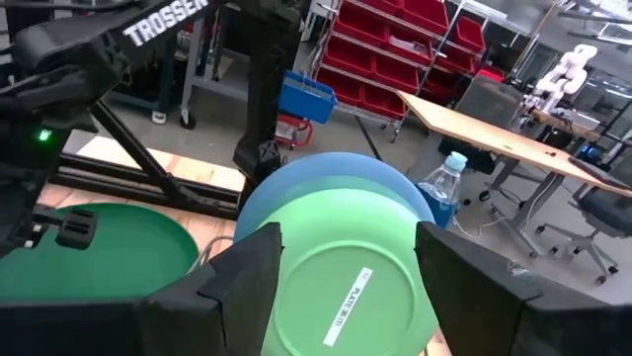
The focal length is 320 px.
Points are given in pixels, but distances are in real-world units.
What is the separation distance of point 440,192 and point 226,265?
1.687 feet

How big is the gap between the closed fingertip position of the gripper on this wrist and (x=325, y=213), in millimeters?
202

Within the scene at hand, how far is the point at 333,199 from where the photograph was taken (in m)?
0.319

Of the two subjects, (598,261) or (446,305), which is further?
(598,261)

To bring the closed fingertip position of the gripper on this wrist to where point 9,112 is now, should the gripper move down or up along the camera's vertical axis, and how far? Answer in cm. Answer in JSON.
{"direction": "up", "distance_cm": 7.5}

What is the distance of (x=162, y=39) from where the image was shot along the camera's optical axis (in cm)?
33.8

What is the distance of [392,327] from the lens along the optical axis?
33.4 cm

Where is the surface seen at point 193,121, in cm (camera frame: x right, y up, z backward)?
(-95.3, 44.3, -243.0)

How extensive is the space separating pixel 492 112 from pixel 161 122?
2.824 metres

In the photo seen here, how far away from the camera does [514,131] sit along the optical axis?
305.1 centimetres

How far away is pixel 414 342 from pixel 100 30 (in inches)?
17.44

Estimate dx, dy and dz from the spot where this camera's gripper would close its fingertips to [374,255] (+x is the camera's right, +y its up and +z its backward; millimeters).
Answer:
(45, -56, -206)

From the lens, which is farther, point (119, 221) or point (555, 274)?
point (555, 274)

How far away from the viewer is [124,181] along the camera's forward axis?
59.5 cm

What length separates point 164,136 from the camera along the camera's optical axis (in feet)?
7.151

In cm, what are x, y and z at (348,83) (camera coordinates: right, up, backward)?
(32.3, 103.4, -345.6)

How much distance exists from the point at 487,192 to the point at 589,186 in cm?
82.2

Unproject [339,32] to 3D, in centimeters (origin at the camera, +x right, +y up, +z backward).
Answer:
(20.8, 145.5, -315.6)

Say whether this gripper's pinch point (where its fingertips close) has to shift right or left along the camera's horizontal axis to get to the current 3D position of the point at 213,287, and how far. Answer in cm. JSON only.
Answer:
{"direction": "left", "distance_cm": 3.1}

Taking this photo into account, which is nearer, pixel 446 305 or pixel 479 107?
pixel 446 305

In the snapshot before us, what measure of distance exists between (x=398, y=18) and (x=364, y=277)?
11.178ft

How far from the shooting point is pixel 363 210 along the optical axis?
12.49 inches

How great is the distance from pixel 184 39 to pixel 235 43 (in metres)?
0.595

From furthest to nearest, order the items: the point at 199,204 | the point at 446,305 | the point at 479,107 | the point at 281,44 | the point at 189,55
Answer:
1. the point at 479,107
2. the point at 189,55
3. the point at 199,204
4. the point at 281,44
5. the point at 446,305

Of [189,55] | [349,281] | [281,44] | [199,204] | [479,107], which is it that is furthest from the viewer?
[479,107]

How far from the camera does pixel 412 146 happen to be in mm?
3714

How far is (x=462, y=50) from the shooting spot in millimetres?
3786
